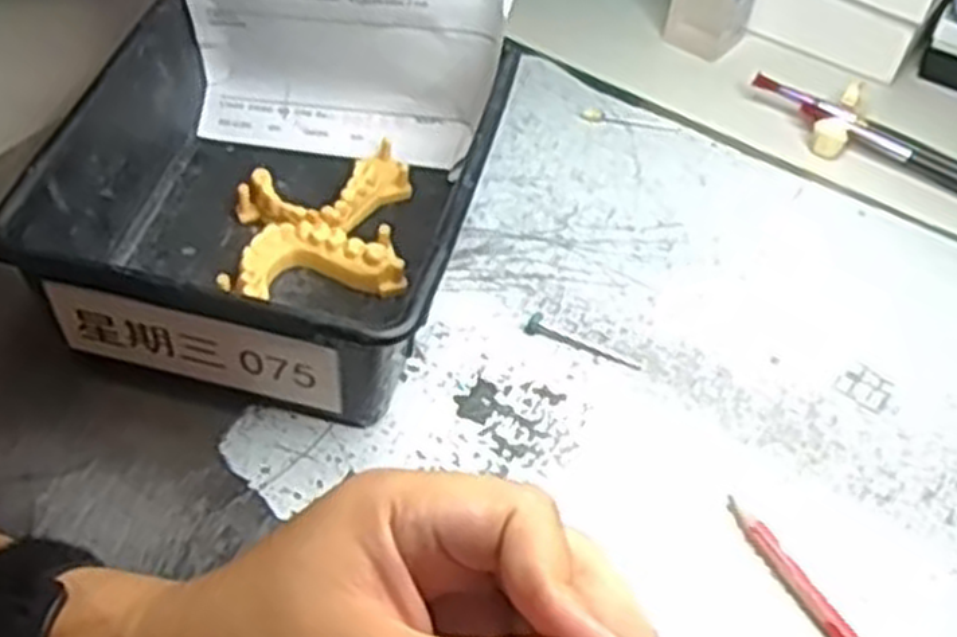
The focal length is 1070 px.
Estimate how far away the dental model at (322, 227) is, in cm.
46.9
